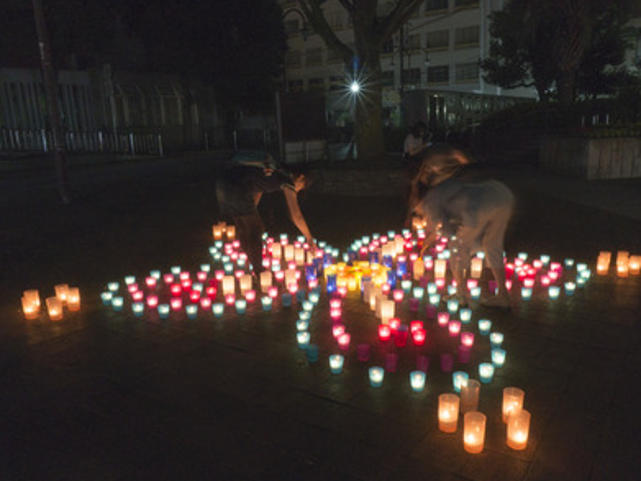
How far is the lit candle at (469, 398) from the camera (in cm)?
371.9
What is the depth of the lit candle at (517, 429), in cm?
328.3
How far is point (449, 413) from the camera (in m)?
3.484
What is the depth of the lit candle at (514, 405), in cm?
352.5
